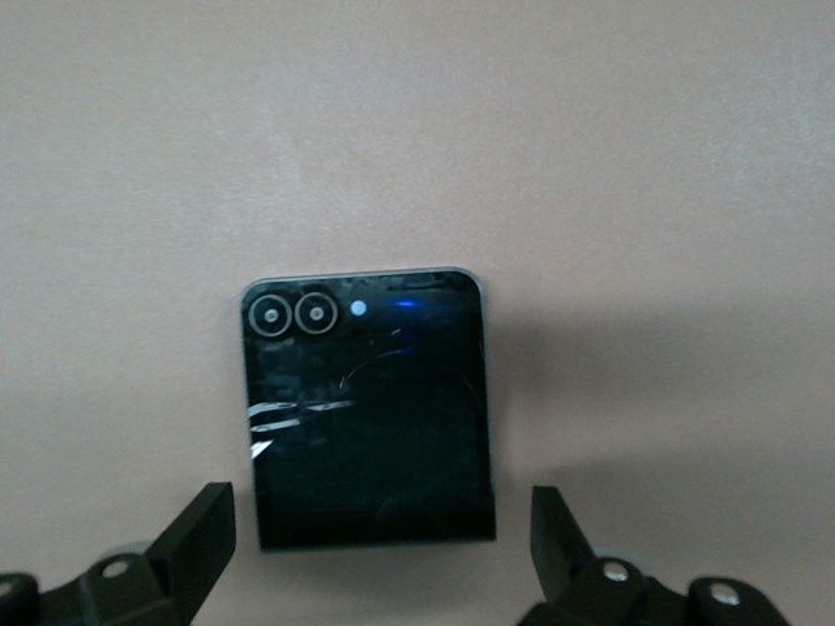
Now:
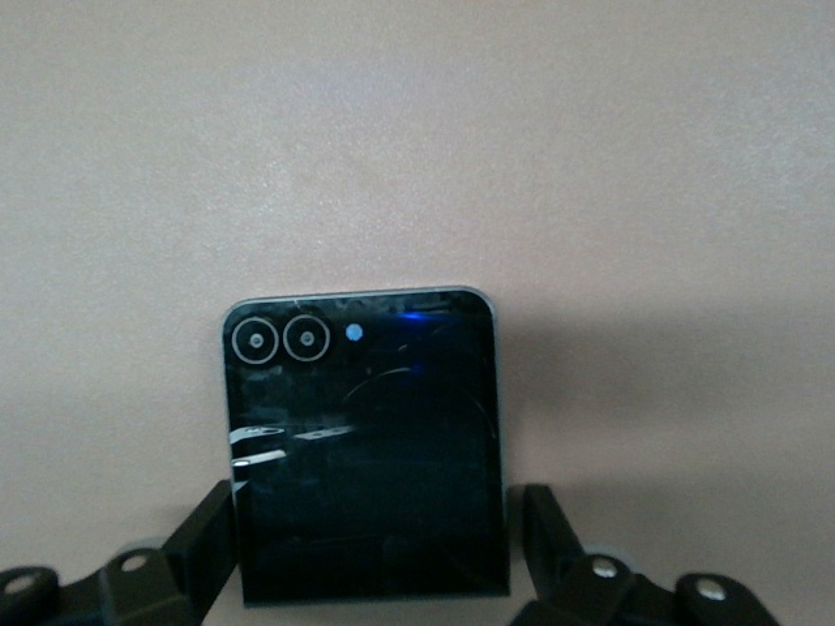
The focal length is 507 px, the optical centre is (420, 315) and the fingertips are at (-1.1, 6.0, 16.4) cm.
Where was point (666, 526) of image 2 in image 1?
[643, 500]
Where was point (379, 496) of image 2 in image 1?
[381, 456]
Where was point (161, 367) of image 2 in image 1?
[182, 341]
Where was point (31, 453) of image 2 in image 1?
[64, 420]
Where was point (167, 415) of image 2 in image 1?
[189, 384]
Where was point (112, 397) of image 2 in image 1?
[138, 368]
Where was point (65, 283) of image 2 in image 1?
[94, 265]
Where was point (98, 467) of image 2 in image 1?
[125, 432]
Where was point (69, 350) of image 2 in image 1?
[98, 326]
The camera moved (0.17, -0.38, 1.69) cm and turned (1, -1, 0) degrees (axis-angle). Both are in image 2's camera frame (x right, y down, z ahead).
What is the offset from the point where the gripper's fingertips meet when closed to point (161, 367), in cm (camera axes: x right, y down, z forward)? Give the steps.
In image 1: (182, 341)
Lens distortion: small
Corrected for the turn = (182, 341) rotated by (-1, 1, 0) degrees = (192, 350)
Shift in x = 192 − 161 = 31 px
Pixels from centre = 192 − 420 = -228 px
Depth = (focal length × move right − pixels from centre × move ahead) / shift = (507 × 0.17 − (-228) × 1.69) / 31 = (86.19 − (-385.32)) / 31 = 471.51 / 31 = 15.2 cm
Right of the camera = (x − centre x) × depth / focal length = (161 − 420) × 15.2 / 507 = -7.8 cm
Down from the camera = (y − centre y) × depth / focal length = (367 − 315) × 15.2 / 507 = 1.6 cm
Offset = (right, down, depth) − fingertips = (-7.8, 1.6, 15.2) − (-1.1, 6.0, 16.4) = (-6.7, -4.4, -1.2) cm
Between the fingers? no
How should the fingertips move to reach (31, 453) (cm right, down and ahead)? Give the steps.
In image 1: (64, 420)
Lens distortion: small
Corrected for the turn = (64, 420) rotated by (-1, 1, 0) degrees = (76, 428)
Shift in x = 76 − 31 = 45 px
Pixels from centre = 76 − 420 = -344 px
Depth = (focal length × move right − pixels from centre × move ahead) / shift = (507 × 0.17 − (-344) × 1.69) / 45 = (86.19 − (-581.36)) / 45 = 667.55 / 45 = 14.8 cm
Right of the camera ≈ -11.5 cm
Down from the camera ≈ 4.1 cm
Offset = (right, down, depth) − fingertips = (-11.5, 4.1, 14.8) − (-1.1, 6.0, 16.4) = (-10.4, -1.9, -1.6) cm
Between the fingers? no
